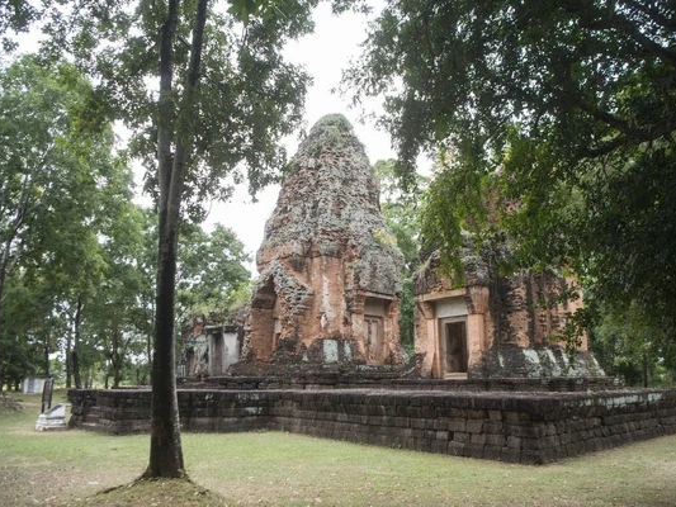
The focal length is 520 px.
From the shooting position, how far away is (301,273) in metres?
19.5

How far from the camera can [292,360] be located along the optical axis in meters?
17.7

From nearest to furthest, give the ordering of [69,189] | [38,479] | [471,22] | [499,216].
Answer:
[471,22] < [38,479] < [499,216] < [69,189]

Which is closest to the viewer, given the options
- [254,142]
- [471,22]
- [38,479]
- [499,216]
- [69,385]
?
[471,22]

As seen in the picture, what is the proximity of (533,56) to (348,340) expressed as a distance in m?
13.7

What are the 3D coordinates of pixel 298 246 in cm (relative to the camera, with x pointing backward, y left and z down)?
(-1948, 147, -26)

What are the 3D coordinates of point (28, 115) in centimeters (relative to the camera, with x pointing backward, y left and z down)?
(-2008, 1199, -533)

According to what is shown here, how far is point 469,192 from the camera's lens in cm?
681

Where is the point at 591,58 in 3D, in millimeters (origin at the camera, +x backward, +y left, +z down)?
(-5266, -2559, -1964)

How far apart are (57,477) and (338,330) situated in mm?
11986

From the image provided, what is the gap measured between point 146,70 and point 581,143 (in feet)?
20.3

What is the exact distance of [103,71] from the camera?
7.61 m

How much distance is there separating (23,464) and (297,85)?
7289 mm

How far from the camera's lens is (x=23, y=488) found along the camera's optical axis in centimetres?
630

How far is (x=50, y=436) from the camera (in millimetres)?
11453

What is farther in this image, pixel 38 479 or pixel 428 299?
pixel 428 299

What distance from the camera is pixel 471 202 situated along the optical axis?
6984 millimetres

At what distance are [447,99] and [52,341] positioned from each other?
43.0m

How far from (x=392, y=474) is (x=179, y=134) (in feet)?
16.6

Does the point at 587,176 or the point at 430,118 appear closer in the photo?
the point at 430,118

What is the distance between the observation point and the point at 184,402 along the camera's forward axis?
11.8 meters

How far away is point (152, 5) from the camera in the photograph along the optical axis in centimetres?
785

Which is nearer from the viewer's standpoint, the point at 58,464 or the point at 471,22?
the point at 471,22
